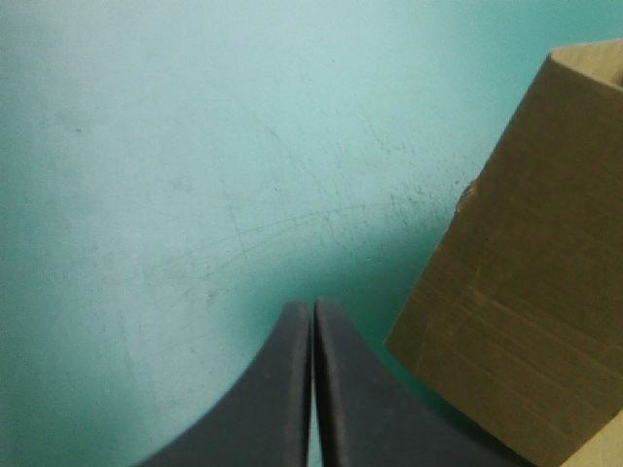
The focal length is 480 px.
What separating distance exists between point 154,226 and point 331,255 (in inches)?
5.31

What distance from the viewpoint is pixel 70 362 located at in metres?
0.279

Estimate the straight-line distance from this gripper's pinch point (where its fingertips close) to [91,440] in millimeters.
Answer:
215

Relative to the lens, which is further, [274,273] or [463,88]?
[463,88]

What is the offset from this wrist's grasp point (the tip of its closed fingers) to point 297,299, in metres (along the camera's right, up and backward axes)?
(-0.009, -0.034, -0.232)

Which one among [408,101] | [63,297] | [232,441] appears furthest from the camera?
[408,101]

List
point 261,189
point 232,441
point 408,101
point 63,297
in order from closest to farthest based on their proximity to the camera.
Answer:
point 232,441
point 63,297
point 261,189
point 408,101

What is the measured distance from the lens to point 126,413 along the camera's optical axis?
0.281m

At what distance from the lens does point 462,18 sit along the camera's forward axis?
574mm

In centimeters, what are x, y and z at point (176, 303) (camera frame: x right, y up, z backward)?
(-8.5, -6.1, -31.5)

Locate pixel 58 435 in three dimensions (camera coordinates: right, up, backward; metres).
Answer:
(-0.135, -0.123, -0.263)

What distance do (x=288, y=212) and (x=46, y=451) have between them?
21.3cm

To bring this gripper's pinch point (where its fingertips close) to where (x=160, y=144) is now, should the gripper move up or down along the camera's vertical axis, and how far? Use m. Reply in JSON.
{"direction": "up", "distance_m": 0.079}

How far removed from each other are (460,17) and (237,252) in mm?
415

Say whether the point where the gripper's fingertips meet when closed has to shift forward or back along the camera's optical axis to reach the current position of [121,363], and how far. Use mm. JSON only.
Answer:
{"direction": "forward", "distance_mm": 169}

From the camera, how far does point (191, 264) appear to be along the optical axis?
329mm

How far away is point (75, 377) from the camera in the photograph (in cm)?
27.7

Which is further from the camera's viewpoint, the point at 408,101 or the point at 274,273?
the point at 408,101

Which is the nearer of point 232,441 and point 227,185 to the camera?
point 232,441

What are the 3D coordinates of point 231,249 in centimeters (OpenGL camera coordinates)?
(-5.5, -2.9, -34.5)

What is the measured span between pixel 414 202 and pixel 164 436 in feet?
0.894

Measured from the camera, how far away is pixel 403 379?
363mm

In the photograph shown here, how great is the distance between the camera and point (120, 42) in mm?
371

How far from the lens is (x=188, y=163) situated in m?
0.356

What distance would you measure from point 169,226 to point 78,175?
67mm

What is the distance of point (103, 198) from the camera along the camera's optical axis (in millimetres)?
321

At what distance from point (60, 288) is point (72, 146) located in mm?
97
